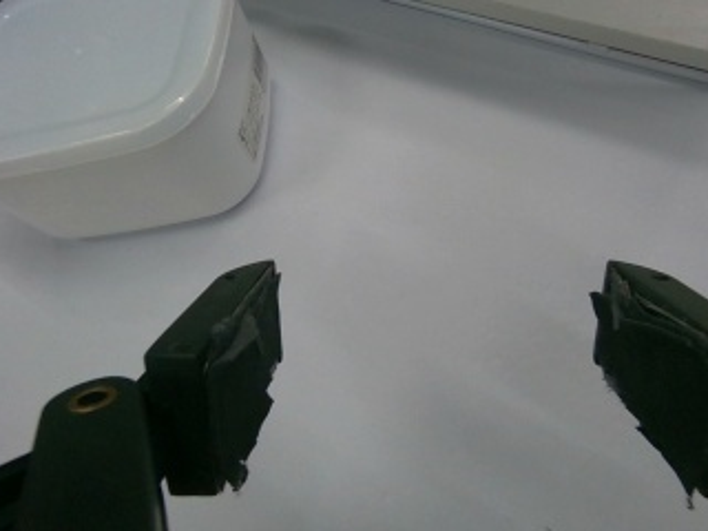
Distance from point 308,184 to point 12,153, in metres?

about 0.109 metres

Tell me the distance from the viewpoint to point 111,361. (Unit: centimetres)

about 20.8 centimetres

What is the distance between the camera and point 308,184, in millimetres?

about 225 millimetres

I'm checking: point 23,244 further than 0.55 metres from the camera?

nope

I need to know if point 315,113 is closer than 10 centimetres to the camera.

nope

